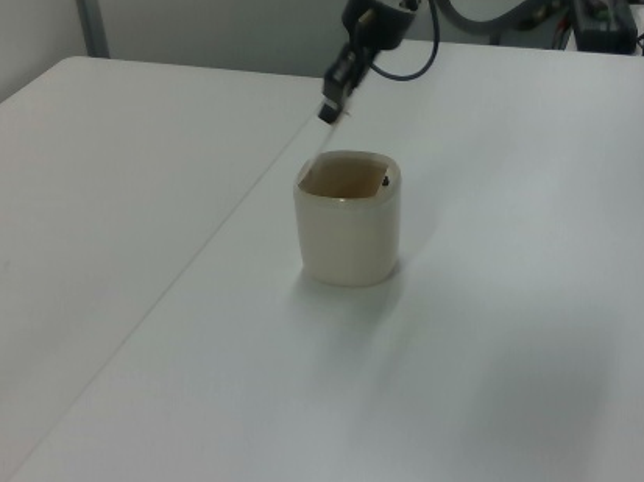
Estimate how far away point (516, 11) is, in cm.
88.1
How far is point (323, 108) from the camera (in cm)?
113.9
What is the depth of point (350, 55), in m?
1.060
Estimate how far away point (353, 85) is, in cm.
110.3
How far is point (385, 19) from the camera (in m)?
1.023
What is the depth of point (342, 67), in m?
1.059
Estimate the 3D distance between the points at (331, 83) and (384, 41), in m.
0.075
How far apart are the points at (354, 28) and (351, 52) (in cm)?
2.8
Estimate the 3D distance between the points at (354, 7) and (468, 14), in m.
0.184
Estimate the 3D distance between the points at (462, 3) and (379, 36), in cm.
16.7
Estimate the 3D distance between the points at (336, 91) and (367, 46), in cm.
6.4
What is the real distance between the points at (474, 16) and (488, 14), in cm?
1.3
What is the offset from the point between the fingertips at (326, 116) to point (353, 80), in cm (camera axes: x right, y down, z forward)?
3.0, -3.1, -5.7
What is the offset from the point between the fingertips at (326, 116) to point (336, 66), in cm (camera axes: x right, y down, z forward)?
1.0, -4.6, -6.2
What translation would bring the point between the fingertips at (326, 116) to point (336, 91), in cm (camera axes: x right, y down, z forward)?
1.0, -1.3, -8.0
